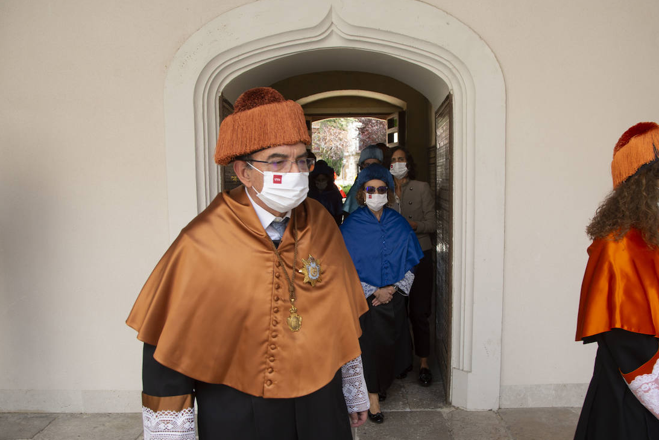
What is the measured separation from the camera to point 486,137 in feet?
11.7

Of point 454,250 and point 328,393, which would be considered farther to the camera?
point 454,250

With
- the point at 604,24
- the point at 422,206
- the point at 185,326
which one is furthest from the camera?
the point at 422,206

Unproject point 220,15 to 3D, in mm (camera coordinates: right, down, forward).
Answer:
(-754, -1420, 3605)

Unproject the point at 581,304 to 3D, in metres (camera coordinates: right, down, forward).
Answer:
(1.05, 0.35, 2.06)

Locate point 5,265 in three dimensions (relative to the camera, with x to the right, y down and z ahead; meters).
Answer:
(-2.40, 0.34, 3.90)

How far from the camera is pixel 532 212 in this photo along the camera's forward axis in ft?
12.0

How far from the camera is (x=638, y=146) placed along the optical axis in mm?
1972

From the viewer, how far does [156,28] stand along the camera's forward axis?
144 inches

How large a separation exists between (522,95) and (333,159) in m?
24.1

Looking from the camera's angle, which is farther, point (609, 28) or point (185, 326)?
point (609, 28)

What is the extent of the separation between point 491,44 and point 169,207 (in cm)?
257

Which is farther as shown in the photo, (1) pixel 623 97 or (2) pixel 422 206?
(2) pixel 422 206

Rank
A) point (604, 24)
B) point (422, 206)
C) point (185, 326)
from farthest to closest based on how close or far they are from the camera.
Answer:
point (422, 206) → point (604, 24) → point (185, 326)

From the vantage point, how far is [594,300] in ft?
6.30

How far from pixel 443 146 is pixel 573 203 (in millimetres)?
1214

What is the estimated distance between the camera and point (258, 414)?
5.51ft

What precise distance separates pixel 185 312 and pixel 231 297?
0.15m

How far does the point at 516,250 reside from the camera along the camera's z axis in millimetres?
3673

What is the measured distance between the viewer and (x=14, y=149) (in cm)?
380

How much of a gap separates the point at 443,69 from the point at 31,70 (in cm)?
295

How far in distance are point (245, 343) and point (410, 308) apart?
2.98m

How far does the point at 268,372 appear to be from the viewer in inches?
66.1
